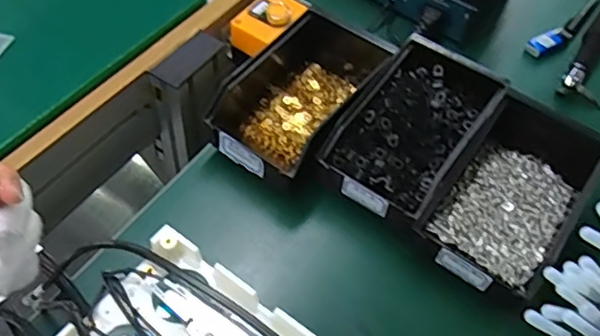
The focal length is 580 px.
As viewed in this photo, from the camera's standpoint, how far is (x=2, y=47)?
556 mm

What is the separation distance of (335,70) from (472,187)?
19.9cm

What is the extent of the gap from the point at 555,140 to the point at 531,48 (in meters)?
0.18

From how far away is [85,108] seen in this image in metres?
0.55

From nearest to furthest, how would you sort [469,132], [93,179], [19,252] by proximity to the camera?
1. [19,252]
2. [469,132]
3. [93,179]

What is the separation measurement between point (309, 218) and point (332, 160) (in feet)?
0.19

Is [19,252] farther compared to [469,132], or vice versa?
[469,132]

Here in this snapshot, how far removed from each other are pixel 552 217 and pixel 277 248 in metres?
0.24

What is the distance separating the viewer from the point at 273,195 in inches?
21.21

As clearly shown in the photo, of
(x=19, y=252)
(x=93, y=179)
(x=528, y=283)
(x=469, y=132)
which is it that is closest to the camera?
(x=19, y=252)

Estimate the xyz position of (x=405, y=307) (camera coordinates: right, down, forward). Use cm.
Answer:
(8.8, 11.7, 49.6)

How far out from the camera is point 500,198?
1.694 ft

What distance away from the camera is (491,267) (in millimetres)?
470

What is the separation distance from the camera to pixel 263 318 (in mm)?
323

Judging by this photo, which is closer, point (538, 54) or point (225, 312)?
point (225, 312)

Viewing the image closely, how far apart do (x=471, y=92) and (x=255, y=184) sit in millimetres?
229

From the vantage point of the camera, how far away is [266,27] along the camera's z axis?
63.6cm

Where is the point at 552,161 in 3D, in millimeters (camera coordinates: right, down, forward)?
(240, -7, 565)

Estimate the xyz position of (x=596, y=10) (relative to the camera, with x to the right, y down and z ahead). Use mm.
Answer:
(375, -200, 749)

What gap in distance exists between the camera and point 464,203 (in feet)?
1.68

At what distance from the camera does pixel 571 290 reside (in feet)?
1.29

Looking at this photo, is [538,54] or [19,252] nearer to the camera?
[19,252]

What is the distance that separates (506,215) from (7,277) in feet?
1.27
